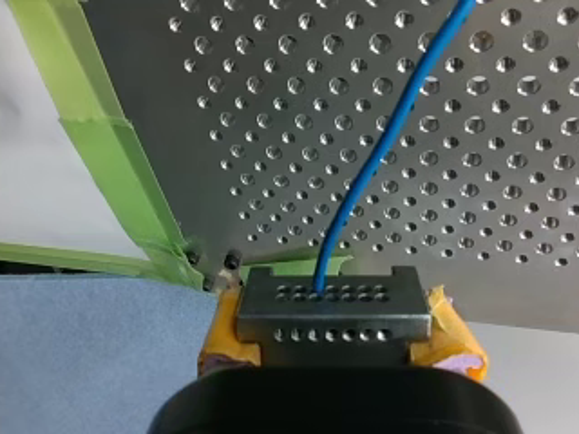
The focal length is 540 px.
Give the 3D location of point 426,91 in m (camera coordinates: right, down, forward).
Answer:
(0.060, -0.055, 0.239)

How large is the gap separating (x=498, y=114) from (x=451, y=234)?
8.2 cm

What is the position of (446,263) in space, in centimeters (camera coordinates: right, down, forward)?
(9.2, 2.7, 31.6)

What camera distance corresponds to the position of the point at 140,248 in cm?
39.5

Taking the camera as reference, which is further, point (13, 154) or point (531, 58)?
point (13, 154)

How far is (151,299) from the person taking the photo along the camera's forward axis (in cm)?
44.3

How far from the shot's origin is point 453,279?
0.325 metres

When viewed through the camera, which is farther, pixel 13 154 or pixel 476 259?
pixel 13 154

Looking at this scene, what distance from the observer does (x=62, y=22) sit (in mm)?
265

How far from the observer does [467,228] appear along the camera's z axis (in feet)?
0.953

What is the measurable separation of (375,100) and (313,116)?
32 millimetres

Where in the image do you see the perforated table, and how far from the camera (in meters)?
[572, 181], 0.250 meters

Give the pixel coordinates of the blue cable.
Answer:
(371,172)

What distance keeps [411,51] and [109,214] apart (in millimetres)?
234

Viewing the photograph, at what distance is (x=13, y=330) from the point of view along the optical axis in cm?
48.5

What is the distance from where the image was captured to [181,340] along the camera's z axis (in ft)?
1.535

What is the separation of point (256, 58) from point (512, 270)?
7.24 inches

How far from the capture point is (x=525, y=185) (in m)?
0.259

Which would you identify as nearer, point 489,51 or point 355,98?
point 489,51
